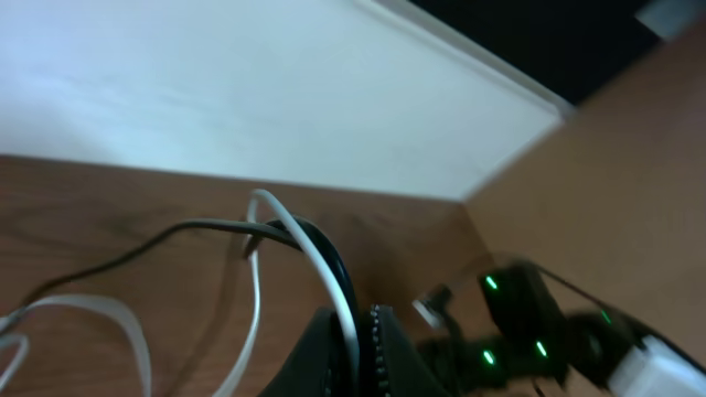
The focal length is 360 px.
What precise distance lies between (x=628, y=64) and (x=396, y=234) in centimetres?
65.5

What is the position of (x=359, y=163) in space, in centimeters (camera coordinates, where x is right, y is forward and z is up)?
(0.6, 74.4, 7.3)

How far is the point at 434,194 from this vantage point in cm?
99.7

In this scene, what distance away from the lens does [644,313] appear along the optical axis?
29.79 inches

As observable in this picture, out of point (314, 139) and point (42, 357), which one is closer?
point (42, 357)

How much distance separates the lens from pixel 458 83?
2.119 feet

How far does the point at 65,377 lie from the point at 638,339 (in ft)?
1.830

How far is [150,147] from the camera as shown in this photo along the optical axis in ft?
1.703

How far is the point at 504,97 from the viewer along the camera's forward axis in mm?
733

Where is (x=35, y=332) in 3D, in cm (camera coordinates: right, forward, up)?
(-33.0, 36.5, -13.7)

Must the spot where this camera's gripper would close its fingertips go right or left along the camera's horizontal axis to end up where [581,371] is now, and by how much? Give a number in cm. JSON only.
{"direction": "right", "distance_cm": 21.9}

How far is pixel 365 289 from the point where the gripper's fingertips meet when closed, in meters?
0.584

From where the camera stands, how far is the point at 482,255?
38.91 inches

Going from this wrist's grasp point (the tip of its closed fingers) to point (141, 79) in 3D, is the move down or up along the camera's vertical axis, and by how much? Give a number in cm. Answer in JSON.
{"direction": "up", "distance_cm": 17.8}

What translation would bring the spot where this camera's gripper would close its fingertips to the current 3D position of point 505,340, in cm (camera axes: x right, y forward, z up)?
(17.4, 31.6, -12.9)

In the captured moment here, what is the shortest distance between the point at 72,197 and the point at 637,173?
40.80 inches

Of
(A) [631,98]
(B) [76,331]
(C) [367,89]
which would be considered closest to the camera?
(B) [76,331]

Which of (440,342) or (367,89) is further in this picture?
(367,89)

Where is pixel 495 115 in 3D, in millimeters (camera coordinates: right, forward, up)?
(304, 776, 182)

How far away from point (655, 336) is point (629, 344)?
0.050m

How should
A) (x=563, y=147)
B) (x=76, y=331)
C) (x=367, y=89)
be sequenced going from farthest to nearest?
(x=563, y=147), (x=367, y=89), (x=76, y=331)

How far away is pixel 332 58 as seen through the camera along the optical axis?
1.656ft

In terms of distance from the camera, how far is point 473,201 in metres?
1.076

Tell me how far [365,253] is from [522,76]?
1.609 feet

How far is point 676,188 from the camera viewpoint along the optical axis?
0.727m

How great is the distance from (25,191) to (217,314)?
0.278 metres

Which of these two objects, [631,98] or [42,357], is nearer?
[42,357]
